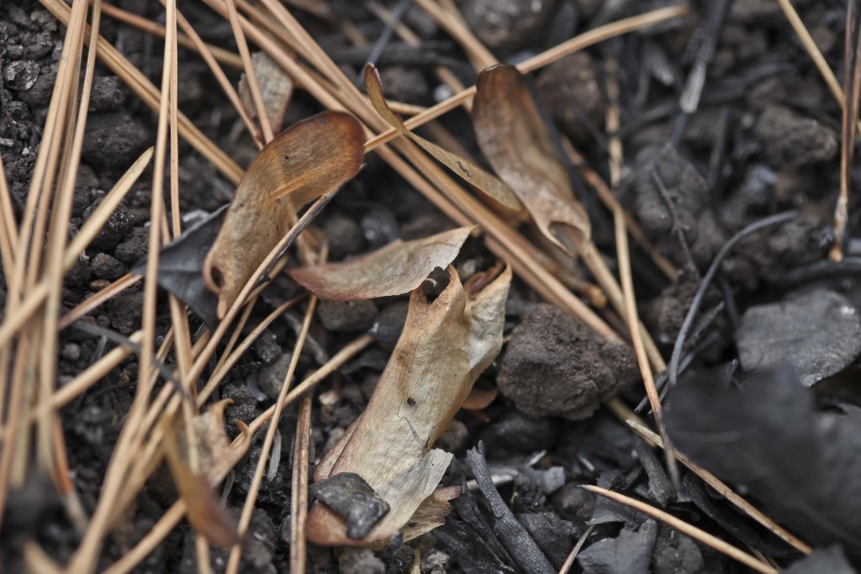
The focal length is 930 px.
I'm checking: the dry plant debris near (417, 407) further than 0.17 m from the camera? no
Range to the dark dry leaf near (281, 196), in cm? ~11.3 cm
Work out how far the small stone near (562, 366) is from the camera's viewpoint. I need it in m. ~0.115 m
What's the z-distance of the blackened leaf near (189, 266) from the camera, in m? ~0.105 m
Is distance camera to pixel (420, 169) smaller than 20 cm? yes
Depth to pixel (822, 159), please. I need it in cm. ~12.9 cm
